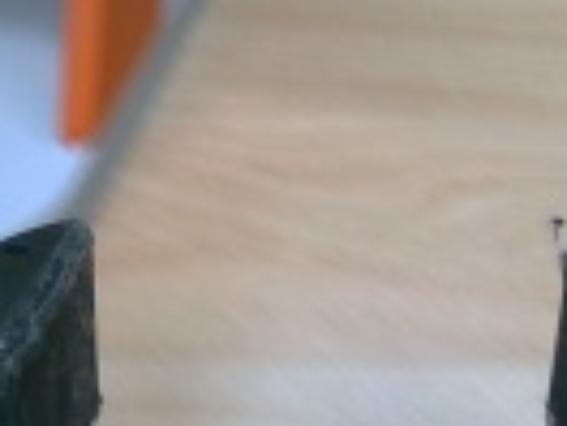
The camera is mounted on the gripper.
- How much further from the lens than the spot at pixel <341, 333> is the spot at pixel <216, 62>? Report lengths in inches. Round it.
= 2
- How much further from the lens than the spot at pixel <268, 337> is the spot at pixel <384, 161>? Report lengths in inches. Round it.
= 1
- Give me the range from the camera to the spot at pixel <169, 264>. Report lengths in inches. Round it.
= 7
- Tell me the distance from the viewpoint to the spot at pixel <216, 187>. Report lengths in inches. Round it.
= 7
- How far does the camera sit from the spot at pixel <36, 58>? Report lengths in inches. Round it.
= 8
